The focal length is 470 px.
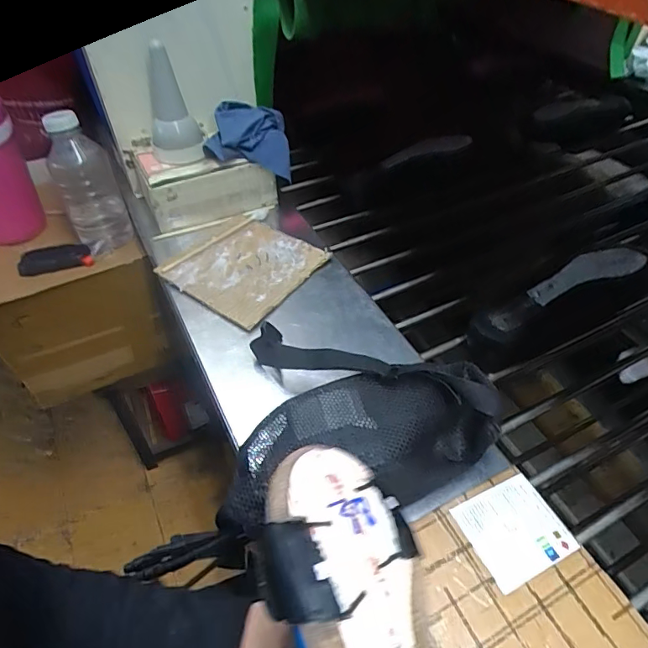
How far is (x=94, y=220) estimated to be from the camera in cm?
81.2

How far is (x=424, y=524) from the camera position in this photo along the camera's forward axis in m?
0.428

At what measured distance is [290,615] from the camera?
8.69 inches

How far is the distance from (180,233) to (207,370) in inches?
10.00

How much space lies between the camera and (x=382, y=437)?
40.9 cm

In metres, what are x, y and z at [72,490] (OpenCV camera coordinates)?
(-0.689, 0.457, 1.297)

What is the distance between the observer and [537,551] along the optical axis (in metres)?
0.411

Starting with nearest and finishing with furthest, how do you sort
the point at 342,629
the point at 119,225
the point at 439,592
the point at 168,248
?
the point at 342,629 → the point at 439,592 → the point at 168,248 → the point at 119,225

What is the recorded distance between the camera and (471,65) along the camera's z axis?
1116 millimetres

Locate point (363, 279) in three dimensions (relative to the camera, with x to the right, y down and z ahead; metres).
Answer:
(0.062, -0.070, 0.750)

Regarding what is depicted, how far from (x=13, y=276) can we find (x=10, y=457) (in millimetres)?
775

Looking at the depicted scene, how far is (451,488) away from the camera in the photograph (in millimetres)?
462

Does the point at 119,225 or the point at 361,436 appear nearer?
the point at 361,436

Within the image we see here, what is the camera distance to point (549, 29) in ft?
3.432

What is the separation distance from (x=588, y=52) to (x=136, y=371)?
1266mm

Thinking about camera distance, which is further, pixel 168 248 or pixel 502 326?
pixel 168 248

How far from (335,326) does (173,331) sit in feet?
1.586

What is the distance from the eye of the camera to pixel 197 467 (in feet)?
4.127

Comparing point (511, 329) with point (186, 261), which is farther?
point (186, 261)

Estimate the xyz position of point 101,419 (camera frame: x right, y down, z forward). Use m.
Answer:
(-0.644, 0.275, 1.367)

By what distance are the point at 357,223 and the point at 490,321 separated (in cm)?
31.7

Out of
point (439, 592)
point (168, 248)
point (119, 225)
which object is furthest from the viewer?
point (119, 225)

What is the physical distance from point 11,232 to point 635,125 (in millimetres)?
1332
